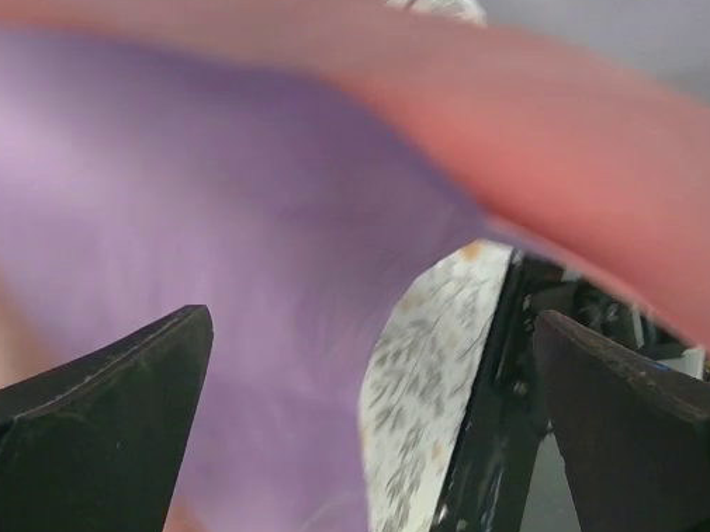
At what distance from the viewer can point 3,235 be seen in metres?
0.276

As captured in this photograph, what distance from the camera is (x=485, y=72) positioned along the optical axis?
21.9cm

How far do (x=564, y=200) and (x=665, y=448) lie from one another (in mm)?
183

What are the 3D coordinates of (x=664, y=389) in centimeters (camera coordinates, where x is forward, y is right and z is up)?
(8.7, 5.0, -2.0)

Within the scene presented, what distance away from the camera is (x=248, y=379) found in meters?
0.355

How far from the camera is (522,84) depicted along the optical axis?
0.220m

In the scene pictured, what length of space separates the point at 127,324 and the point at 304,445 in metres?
0.145

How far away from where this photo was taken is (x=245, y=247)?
0.353 meters

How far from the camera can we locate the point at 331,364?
1.317 feet

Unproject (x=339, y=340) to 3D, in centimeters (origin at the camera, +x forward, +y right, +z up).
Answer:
(40.8, -1.1, -5.4)

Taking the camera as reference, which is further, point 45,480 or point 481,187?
point 481,187

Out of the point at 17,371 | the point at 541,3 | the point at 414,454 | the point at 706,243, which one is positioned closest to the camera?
the point at 706,243

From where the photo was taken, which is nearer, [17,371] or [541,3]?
[17,371]

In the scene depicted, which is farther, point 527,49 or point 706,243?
point 706,243

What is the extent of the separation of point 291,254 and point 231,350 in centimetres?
7.2

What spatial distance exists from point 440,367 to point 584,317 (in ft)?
0.470

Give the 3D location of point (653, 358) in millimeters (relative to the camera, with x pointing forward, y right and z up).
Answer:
(461, 255, -79)

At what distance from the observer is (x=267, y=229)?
35.7 centimetres

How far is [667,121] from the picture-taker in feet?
0.724

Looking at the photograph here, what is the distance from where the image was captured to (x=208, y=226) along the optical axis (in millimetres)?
340

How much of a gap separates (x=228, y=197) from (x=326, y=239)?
0.236 ft

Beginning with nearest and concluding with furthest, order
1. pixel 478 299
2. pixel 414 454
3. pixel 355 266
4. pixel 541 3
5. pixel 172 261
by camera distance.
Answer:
pixel 172 261
pixel 355 266
pixel 414 454
pixel 478 299
pixel 541 3

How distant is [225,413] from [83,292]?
109 mm
